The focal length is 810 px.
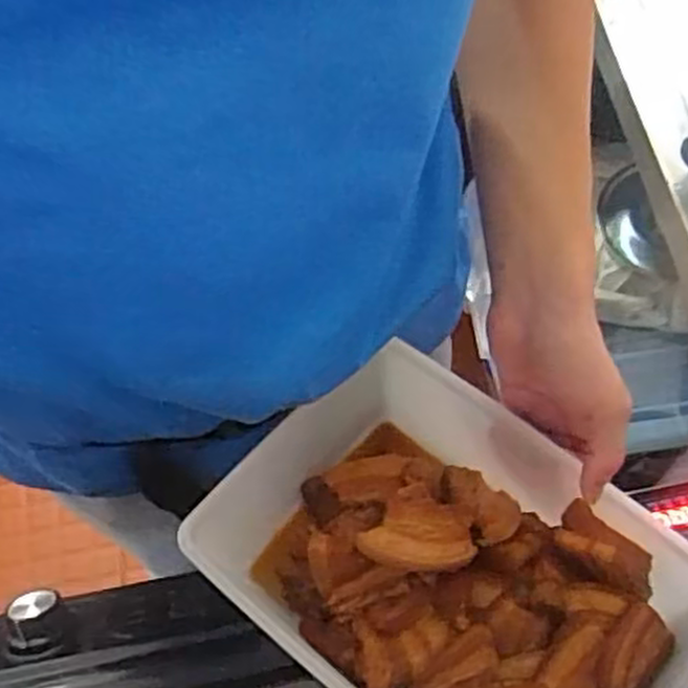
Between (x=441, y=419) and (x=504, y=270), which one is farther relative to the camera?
(x=441, y=419)

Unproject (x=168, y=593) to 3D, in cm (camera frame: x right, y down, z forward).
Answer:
(-12.0, 17.2, 55.4)

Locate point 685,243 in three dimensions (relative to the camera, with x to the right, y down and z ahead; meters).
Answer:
(0.275, -0.080, 0.647)

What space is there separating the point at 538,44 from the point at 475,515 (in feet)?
0.85

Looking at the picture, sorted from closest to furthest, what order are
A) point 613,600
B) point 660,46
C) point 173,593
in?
point 613,600 → point 173,593 → point 660,46

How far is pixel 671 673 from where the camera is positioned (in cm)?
39.0

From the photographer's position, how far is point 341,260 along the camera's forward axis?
1.197ft

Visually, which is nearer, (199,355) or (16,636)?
(199,355)

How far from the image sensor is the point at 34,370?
0.37 meters

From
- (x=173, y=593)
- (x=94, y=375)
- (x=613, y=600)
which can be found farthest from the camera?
(x=173, y=593)

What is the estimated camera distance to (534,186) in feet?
1.40

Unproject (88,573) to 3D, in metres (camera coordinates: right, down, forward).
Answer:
(-0.401, 0.364, 1.289)

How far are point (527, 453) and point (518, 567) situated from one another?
0.07m

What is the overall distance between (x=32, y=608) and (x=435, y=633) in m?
0.27

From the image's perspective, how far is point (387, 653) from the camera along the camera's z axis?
0.44m

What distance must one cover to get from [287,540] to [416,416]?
0.380ft

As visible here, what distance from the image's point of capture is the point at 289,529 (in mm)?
523

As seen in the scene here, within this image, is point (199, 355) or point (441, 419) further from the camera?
point (441, 419)

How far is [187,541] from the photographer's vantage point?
17.36 inches

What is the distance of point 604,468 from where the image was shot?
0.41 m

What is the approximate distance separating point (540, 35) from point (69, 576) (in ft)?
3.77

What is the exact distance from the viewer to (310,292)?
0.37 meters

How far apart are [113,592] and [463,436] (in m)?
0.26
